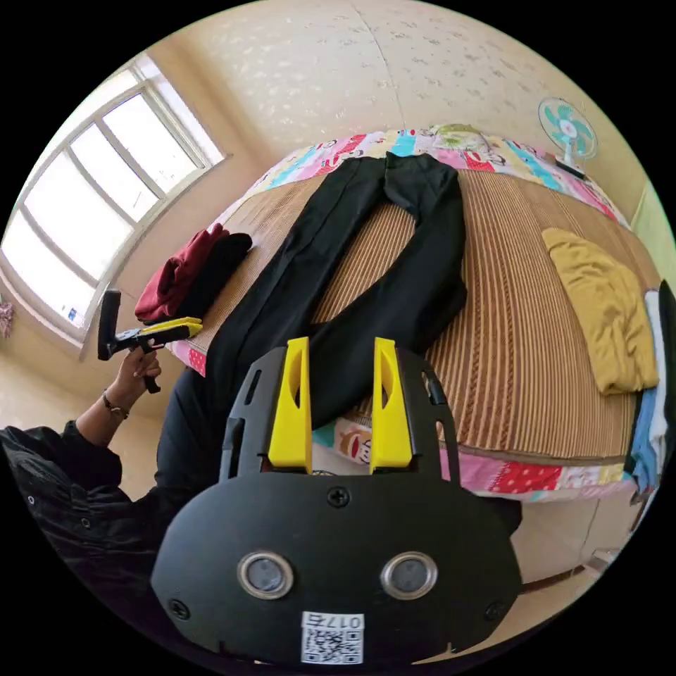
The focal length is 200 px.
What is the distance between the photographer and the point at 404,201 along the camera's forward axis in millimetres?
394

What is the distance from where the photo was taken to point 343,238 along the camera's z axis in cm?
39.2

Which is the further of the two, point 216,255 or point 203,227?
point 203,227

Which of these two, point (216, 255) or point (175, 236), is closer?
point (216, 255)

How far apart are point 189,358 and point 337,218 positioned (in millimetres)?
534

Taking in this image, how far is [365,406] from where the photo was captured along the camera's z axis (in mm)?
249

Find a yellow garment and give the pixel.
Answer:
[605, 310]

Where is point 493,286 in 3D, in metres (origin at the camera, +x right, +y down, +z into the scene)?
(0.240, -0.092, 0.242)

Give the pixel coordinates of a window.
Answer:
[91,211]

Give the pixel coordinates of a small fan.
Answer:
[567,130]

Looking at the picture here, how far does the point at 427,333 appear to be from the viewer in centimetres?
23.9

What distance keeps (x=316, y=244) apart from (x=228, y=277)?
0.299 metres

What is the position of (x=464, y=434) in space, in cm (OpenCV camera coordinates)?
(14.7, 10.4, 19.0)

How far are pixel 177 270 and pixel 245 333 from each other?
11.18 inches

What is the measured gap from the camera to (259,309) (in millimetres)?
383

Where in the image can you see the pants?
[416,282]

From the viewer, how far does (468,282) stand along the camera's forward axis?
26.3 centimetres

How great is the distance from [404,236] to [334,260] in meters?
0.155

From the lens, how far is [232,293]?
1.554 ft

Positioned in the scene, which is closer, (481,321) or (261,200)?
(481,321)

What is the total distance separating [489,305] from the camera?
0.234 metres
